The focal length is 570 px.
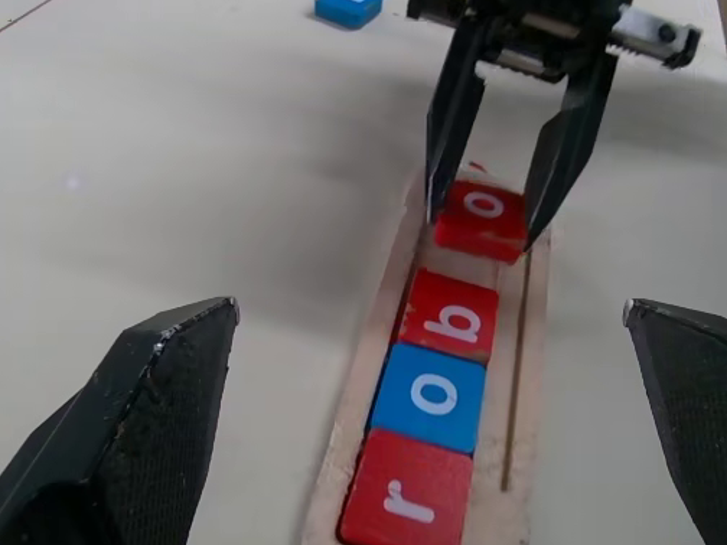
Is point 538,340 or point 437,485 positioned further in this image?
point 538,340

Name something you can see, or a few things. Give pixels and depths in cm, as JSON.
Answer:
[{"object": "wooden tray", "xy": [352, 505], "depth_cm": 14.1}]

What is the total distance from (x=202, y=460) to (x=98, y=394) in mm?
23

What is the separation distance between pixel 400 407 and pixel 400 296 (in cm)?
4.5

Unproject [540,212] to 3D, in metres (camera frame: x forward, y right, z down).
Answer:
(0.190, 0.060, -0.020)

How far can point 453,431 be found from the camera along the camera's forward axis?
6.10 inches

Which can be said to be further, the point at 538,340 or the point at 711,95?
the point at 711,95

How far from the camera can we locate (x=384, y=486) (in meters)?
0.144

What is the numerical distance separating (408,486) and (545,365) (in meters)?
0.066

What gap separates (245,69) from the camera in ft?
0.955

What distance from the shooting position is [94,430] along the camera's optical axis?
0.200ft

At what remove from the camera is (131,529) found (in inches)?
2.49

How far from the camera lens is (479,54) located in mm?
193

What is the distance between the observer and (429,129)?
19.5 centimetres

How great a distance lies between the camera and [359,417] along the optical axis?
158 mm

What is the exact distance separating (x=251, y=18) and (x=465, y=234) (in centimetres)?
21.5

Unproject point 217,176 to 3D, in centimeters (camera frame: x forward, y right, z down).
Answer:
(23.6, -6.0, -3.9)

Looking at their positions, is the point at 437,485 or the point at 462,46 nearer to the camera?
the point at 437,485
